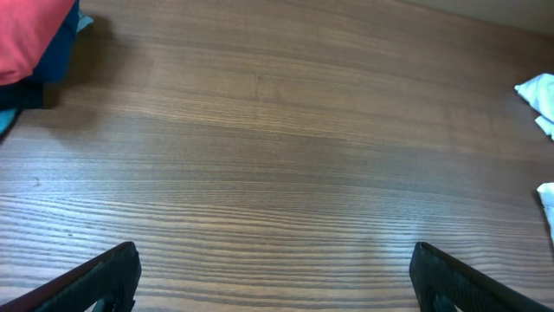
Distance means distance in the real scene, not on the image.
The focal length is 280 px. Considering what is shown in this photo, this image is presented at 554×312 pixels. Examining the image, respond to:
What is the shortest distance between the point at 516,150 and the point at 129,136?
26.95 inches

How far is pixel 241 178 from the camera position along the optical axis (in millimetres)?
387

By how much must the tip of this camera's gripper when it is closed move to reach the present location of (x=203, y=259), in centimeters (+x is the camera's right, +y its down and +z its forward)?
(-8.8, 9.0, 24.1)

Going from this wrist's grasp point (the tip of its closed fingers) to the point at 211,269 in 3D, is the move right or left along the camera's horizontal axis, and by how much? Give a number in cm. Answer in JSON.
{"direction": "left", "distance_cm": 7.8}

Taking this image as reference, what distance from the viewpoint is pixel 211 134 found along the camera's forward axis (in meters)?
0.400

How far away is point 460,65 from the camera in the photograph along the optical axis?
1.975ft

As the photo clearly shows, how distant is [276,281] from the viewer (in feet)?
1.136

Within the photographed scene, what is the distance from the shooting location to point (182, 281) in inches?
12.67

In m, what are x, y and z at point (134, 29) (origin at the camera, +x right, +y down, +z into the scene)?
(-0.226, -0.201, 0.439)

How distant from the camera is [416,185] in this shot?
45.2cm

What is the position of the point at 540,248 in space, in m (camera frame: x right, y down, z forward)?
(0.438, 0.153, 0.464)

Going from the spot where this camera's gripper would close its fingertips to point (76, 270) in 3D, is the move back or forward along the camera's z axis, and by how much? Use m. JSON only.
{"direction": "back", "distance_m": 0.024}

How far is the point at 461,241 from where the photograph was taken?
43.2cm

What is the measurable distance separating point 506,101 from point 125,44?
29.25 inches

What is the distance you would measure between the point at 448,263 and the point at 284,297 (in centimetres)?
30.4

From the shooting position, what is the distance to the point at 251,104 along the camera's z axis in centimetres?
43.6

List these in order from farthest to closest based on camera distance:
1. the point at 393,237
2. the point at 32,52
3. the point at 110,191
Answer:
the point at 393,237 → the point at 110,191 → the point at 32,52

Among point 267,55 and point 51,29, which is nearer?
point 51,29

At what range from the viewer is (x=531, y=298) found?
424 millimetres

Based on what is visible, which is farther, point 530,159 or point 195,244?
point 530,159

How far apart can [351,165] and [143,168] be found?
296mm

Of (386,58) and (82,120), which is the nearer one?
(82,120)

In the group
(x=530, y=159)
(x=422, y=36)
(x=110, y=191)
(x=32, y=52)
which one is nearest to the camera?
(x=32, y=52)

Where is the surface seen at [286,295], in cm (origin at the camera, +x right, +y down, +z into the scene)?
(1.0, 16.9, 34.3)

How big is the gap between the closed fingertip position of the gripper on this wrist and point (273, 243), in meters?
0.279

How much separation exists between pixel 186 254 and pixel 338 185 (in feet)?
0.745

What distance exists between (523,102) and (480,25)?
0.222m
